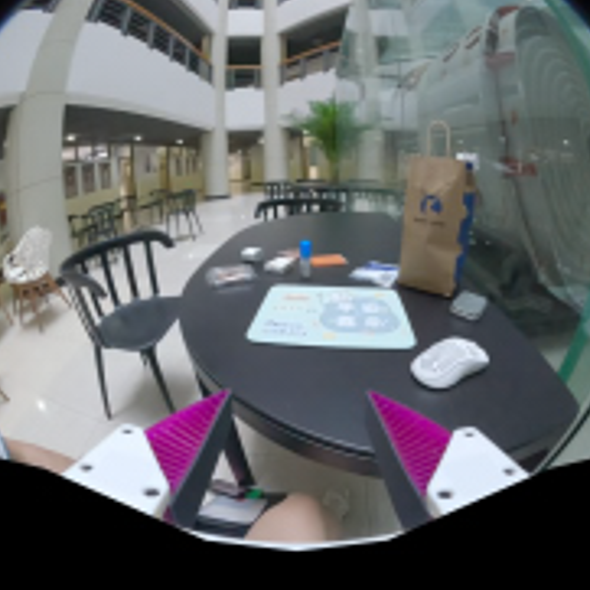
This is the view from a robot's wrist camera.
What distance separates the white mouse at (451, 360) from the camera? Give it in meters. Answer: In this image, the depth of the white mouse at (451, 360) is roughly 0.319m.
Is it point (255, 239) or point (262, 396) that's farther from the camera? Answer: Comparing point (262, 396) and point (255, 239), the more distant object is point (255, 239).
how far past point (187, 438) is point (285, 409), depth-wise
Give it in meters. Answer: The extra depth of point (285, 409) over point (187, 438) is 0.195m.
